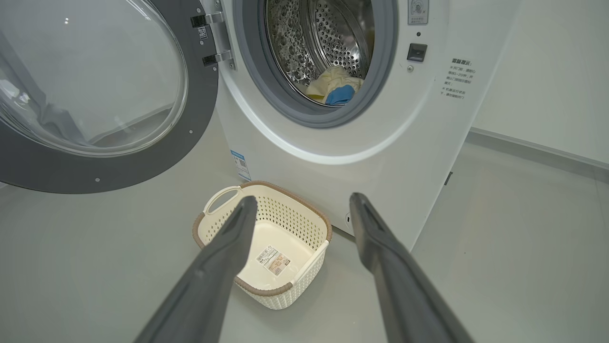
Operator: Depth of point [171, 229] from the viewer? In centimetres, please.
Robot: Approx. 69.3 centimetres
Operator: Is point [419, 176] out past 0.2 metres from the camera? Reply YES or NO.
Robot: YES
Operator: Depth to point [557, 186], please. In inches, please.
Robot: Approx. 28.8 inches
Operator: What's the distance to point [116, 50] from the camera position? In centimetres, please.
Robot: Approx. 37.5 centimetres
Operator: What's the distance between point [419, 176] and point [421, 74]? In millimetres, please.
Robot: Approx. 158 millimetres
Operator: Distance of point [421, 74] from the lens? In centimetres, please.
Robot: Approx. 31.4 centimetres
